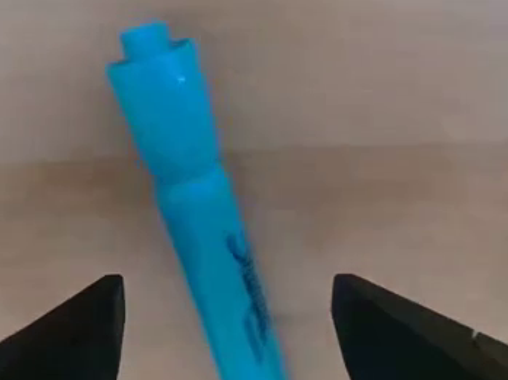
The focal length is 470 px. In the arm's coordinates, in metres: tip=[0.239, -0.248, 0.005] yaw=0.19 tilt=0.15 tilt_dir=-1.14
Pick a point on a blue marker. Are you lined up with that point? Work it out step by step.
Blue marker: at (207, 265)
Where the gripper would land: (234, 299)
Gap right in the picture: about -0.006 m
Gap up in the picture: about 0.011 m
Picture right, in the arm's axes = (cos(yaw), sin(yaw)) = (cos(0.19), sin(0.19)) = (0.982, 0.189)
Picture up, in the arm's axes = (-sin(yaw), cos(yaw)) = (-0.189, 0.982)
Move = gap right * picture right + gap up * picture up = -0.006 * (0.982, 0.189) + 0.011 * (-0.189, 0.982) = (-0.008, 0.010) m
Target = tip + move = (0.239, -0.248) + (-0.008, 0.010) = (0.231, -0.238) m
Distance to move = sqrt((-0.008)^2 + 0.010^2) = 0.013 m
Lined up (within 0.02 m)? 0.013 < 0.02, so yes
